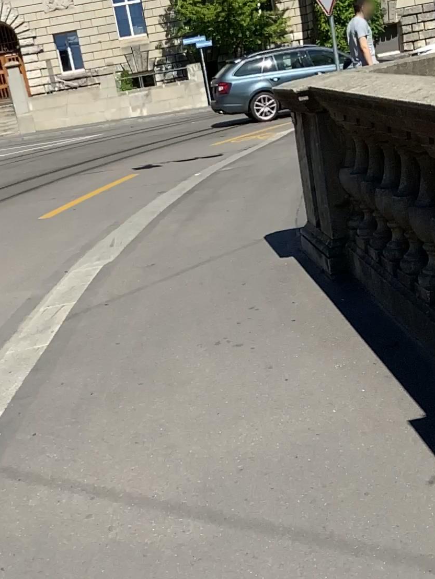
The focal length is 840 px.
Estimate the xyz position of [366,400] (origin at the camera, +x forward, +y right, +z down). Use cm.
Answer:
(312, 56, 42)

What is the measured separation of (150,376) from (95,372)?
323 millimetres

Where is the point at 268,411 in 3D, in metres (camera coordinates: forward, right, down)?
(3.20, 0.20, 0.47)

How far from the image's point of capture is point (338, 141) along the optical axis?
4.54 m

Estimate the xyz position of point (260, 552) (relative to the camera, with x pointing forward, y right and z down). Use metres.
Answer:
(2.30, 0.12, 0.74)

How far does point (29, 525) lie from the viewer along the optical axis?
2.71 metres

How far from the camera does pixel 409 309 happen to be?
3706mm

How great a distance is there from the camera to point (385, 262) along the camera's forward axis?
407 centimetres

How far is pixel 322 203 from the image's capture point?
4871 millimetres

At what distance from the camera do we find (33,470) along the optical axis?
122 inches

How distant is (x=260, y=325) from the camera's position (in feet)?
13.7

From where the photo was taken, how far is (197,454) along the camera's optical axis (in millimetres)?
2967

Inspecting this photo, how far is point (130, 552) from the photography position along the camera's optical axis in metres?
2.44
